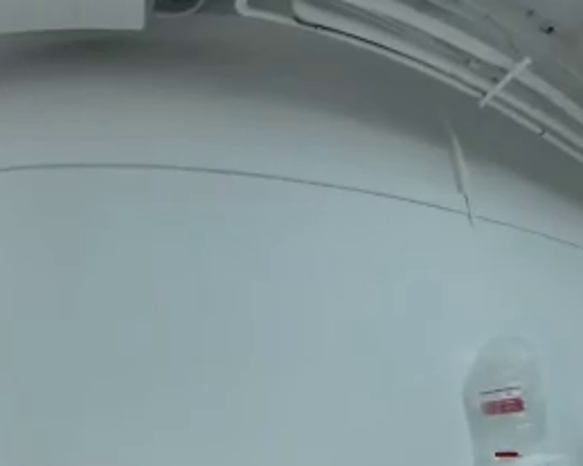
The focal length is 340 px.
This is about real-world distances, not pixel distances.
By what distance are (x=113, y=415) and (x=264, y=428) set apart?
0.462m

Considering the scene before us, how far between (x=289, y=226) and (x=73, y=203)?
0.803m

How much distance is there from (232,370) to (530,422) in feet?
3.567

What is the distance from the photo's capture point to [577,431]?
1153 mm

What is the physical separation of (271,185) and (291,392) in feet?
2.731

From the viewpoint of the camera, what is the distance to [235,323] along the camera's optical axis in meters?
1.126

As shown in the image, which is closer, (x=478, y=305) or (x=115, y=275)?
(x=115, y=275)

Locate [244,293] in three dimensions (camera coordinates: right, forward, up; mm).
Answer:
(-166, 1192, -202)

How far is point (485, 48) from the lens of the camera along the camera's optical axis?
152.4cm

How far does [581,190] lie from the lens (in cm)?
239.5

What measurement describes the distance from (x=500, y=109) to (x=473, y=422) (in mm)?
1730

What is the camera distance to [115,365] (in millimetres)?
980

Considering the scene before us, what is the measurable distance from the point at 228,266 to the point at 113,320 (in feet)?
1.367

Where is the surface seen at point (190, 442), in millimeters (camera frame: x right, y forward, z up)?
(-333, 893, -590)

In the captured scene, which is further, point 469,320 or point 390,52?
point 390,52

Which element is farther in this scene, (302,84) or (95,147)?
(302,84)

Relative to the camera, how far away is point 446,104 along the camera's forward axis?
225.0cm

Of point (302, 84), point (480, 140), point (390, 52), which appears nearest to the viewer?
point (390, 52)

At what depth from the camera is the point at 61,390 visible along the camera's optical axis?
907 mm

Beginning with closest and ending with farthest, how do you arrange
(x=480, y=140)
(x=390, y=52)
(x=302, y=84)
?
(x=390, y=52) → (x=302, y=84) → (x=480, y=140)

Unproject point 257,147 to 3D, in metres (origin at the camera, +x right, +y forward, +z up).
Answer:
(-0.148, 1.572, 0.371)

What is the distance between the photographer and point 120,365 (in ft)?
3.220

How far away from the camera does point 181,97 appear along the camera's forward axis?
1.644m
